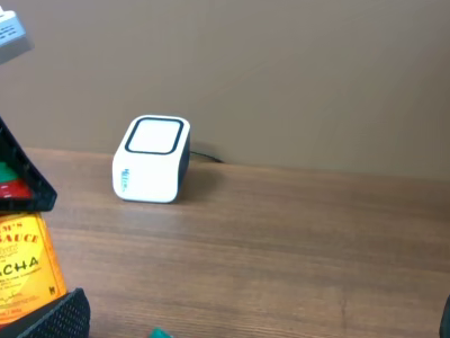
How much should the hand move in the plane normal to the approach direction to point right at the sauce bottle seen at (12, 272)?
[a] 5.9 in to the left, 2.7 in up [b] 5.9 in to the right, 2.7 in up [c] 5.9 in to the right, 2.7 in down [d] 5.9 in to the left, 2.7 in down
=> d
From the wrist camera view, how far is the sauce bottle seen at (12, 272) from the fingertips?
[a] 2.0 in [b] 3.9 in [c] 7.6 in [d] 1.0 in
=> c
